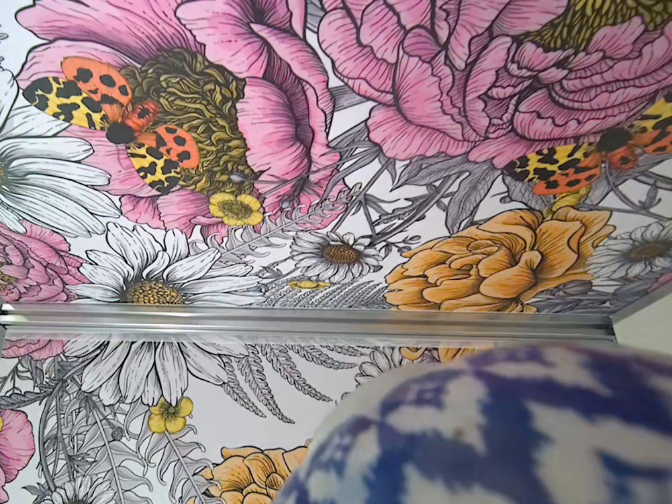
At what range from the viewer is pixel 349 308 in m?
0.721

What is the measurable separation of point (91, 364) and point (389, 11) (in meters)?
0.602

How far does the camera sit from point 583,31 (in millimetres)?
366

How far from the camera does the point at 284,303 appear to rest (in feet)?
2.288

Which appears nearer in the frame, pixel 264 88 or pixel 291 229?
pixel 264 88

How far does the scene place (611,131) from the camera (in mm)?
451

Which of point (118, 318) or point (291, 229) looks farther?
point (118, 318)

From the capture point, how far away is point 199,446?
612 millimetres

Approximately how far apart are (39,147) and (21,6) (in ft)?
0.443

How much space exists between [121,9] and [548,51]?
0.982 feet

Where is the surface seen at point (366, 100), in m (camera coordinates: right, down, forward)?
(0.019, -0.110, 0.395)

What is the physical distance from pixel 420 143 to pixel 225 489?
1.595 ft

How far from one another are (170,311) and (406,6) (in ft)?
1.692

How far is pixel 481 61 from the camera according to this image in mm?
378

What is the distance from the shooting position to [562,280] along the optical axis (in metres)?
0.680

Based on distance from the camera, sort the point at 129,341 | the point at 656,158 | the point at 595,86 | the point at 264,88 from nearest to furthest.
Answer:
1. the point at 264,88
2. the point at 595,86
3. the point at 656,158
4. the point at 129,341

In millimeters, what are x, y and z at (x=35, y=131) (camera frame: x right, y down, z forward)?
(-273, -103, 382)

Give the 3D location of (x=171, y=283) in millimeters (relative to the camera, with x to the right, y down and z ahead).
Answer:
(-242, 44, 623)

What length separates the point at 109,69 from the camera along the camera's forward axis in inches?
13.56

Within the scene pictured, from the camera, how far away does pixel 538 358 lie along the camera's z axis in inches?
2.89

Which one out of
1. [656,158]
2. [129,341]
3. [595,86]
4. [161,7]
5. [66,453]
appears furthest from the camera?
[129,341]

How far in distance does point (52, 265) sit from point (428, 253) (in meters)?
0.501

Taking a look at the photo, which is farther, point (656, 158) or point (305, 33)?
point (656, 158)
